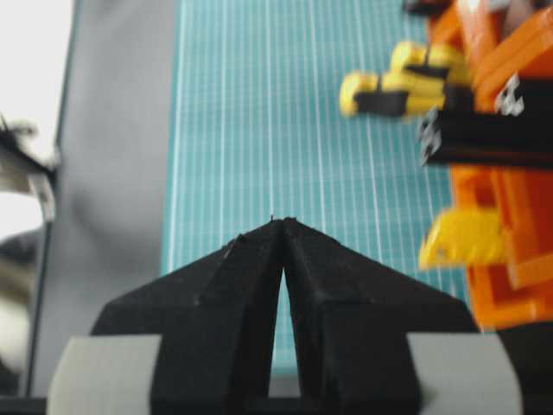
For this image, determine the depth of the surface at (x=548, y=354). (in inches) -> 17.1
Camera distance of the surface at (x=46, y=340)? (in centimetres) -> 52.6
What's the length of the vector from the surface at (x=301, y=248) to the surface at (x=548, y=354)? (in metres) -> 0.389
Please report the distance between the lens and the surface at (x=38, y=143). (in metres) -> 0.576
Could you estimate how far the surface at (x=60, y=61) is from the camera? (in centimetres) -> 61.9
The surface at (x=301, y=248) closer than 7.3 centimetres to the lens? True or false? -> false
